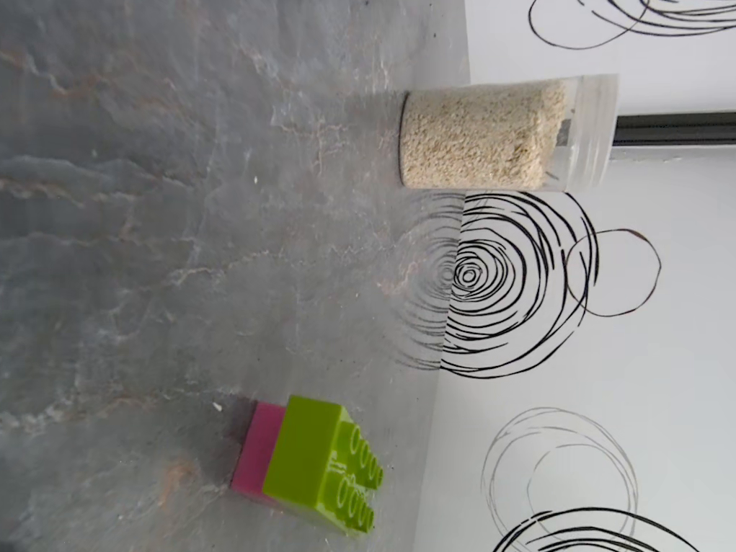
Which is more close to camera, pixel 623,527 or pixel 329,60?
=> pixel 329,60
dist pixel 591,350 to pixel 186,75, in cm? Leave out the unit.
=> 73.5
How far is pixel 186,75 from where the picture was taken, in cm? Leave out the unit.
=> 12.4
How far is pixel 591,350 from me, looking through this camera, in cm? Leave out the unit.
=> 75.1
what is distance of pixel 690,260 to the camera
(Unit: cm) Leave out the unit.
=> 76.2
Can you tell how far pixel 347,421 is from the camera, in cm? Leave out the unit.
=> 15.7
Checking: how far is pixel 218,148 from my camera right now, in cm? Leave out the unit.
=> 13.9
